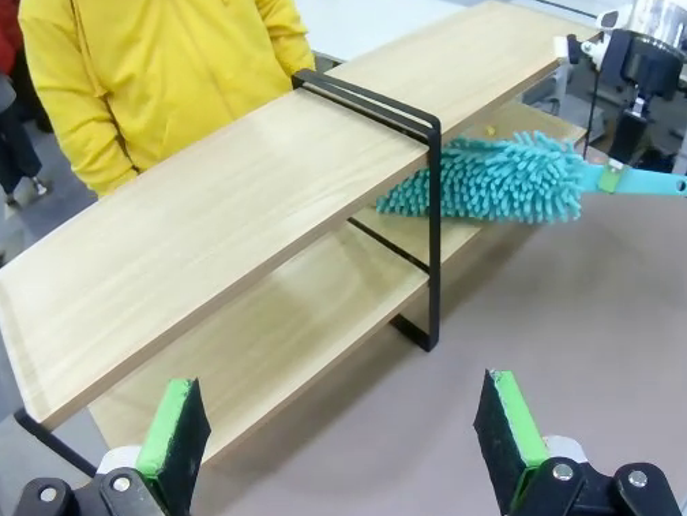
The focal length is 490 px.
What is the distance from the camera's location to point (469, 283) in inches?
29.92

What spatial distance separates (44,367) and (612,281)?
775 millimetres

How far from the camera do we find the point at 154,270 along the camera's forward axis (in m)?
0.381

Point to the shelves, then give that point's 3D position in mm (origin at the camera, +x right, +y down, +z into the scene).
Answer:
(222, 221), at (-102, -31, 410)

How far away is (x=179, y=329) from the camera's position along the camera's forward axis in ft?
1.143

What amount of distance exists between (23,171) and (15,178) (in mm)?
60

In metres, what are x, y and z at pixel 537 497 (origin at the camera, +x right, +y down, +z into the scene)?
(0.039, 0.048, 0.086)

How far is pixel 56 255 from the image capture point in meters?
0.410

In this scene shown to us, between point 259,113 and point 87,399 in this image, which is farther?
point 259,113

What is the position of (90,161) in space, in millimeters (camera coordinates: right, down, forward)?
(-343, -131, 603)

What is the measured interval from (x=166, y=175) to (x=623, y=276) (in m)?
0.695

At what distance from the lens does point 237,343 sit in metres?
0.545

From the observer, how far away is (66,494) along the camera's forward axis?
0.083 meters

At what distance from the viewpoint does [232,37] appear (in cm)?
64.5

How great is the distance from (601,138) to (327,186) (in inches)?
77.45

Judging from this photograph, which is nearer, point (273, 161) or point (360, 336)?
point (273, 161)

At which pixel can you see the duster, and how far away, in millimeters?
(496,178), 556 millimeters

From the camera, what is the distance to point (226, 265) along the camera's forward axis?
14.71 inches

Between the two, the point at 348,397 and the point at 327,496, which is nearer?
the point at 327,496
